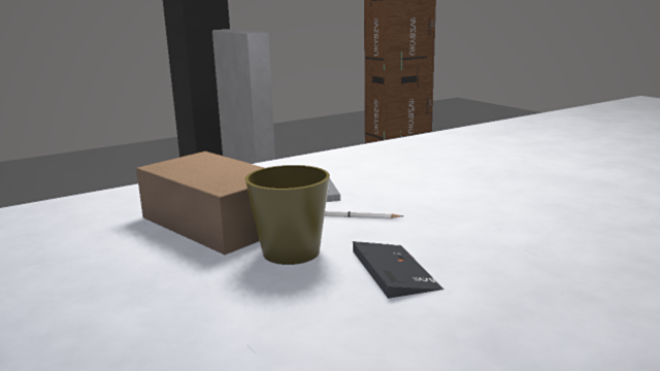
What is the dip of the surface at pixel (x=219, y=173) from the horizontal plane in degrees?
0 degrees
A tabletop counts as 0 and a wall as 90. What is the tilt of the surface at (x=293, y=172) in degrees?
81 degrees
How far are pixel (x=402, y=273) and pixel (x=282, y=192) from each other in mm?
127 millimetres
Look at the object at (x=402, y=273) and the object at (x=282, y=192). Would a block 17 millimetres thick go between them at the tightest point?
yes
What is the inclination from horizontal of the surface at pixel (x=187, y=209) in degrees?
90 degrees
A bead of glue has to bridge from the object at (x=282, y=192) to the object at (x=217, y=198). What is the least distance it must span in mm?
7 millimetres
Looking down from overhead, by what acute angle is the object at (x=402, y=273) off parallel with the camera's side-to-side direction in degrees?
75 degrees
